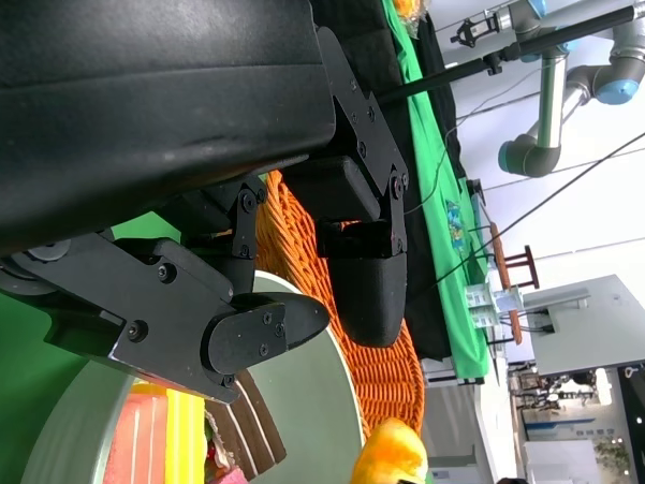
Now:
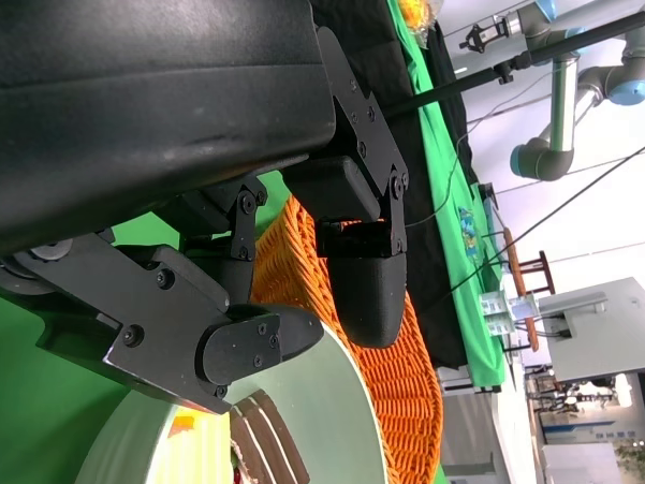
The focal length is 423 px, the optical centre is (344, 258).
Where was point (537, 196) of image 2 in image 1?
[522, 192]
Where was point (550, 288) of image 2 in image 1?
[534, 282]
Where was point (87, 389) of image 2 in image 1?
[54, 353]
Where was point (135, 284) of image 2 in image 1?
on the gripper
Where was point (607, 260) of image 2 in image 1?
[591, 258]
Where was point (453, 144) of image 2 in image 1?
[441, 136]
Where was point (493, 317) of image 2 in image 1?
[477, 309]
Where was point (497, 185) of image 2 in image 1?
[485, 181]
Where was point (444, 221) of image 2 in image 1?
[431, 212]
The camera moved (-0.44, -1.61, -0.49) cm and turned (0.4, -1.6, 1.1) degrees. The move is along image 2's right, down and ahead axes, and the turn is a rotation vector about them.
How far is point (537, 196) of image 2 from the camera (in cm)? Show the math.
In image 1: (522, 192)
Lens distortion: small
Corrected for the turn = (522, 192) rotated by (-0.4, 1.6, -1.1) degrees = (535, 191)
Disparity in y = 191 - 196 = -5 px, too small to triangulate
Depth ≈ 181.5 cm
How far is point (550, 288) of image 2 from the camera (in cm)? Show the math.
In image 1: (534, 282)
Lens distortion: small
Corrected for the turn = (534, 282) rotated by (-0.4, 1.6, -1.1) degrees = (549, 281)
Disparity in y = 281 - 288 = -7 px, too small to triangulate
Depth ≈ 119.0 cm
